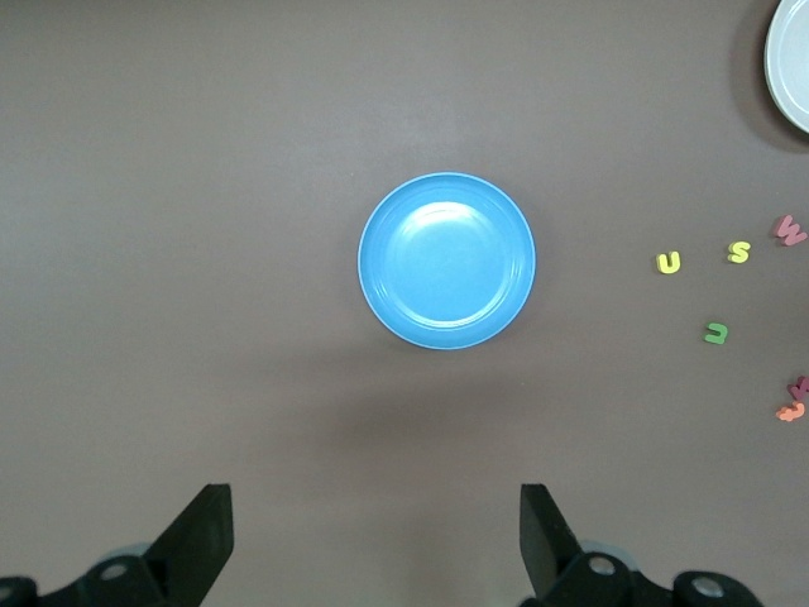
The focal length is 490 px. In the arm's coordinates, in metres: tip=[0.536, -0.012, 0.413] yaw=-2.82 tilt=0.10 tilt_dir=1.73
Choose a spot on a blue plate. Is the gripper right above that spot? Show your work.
Blue plate: pixel (448, 256)
Going straight down, the gripper lands at: (405, 295)
Error right in the image ≈ 0.050 m
Error up in the image ≈ 0.045 m
Image right, in the arm's axes = (cos(yaw), sin(yaw)) = (cos(-2.82), sin(-2.82)) = (-0.949, -0.316)
Image up, in the arm's axes = (-sin(yaw), cos(yaw)) = (0.316, -0.949)
Move = error right · image right + error up · image up = 0.050 · (-0.949, -0.316) + 0.045 · (0.316, -0.949) = (-0.033, -0.059) m
Target = tip + move = (0.536, -0.012) + (-0.033, -0.059) = (0.503, -0.071) m
Length of the move = √((-0.033)² + (-0.059)²) = 0.068 m
Lined up (within 0.02 m)? 0.068 ≥ 0.02, so no
